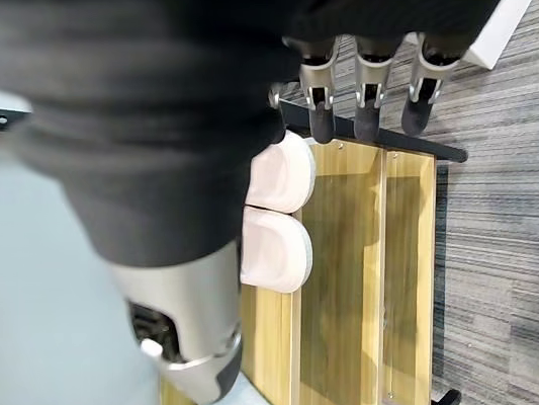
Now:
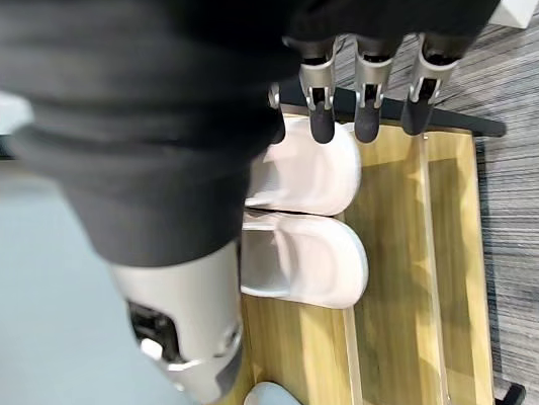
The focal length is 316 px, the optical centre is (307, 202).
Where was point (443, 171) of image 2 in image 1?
[407, 187]
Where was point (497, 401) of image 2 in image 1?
[432, 402]
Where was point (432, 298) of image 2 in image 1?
[377, 297]
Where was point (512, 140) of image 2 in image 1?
[471, 166]
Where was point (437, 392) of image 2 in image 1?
[374, 383]
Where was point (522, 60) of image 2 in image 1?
[486, 97]
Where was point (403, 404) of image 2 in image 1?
[344, 393]
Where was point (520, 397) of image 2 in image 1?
[455, 401]
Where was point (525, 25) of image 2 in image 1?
[491, 66]
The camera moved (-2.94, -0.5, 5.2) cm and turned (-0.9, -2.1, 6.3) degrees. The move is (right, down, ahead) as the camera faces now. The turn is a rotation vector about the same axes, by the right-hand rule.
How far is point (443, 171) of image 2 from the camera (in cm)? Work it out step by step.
Match in image 1: (407, 187)
Lens distortion: small
Without the rotation = (407, 187) rotated by (0.9, 2.1, -6.3) degrees = (417, 170)
Shift in x = 417 - 443 = -26 px
Pixels from centre = 417 - 307 = 110 px
Depth = (focal length · move right - pixels from centre · move ahead) / shift = (316 · (-2.94) - 110 · 5.2) / (-26) = (-929.04 - 572) / (-26) = -1501.04 / (-26) = 57.7 cm
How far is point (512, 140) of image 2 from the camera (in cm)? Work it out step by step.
Match in image 1: (471, 166)
Lens distortion: small
Without the rotation = (471, 166) rotated by (0.9, 2.1, -6.3) degrees = (481, 141)
Shift in x = 481 - 512 = -31 px
Pixels from centre = 481 - 307 = 174 px
Depth = (focal length · move right - pixels from centre · move ahead) / shift = (316 · (-2.94) - 174 · 5.2) / (-31) = (-929.04 - 904.8) / (-31) = -1833.84 / (-31) = 59.2 cm
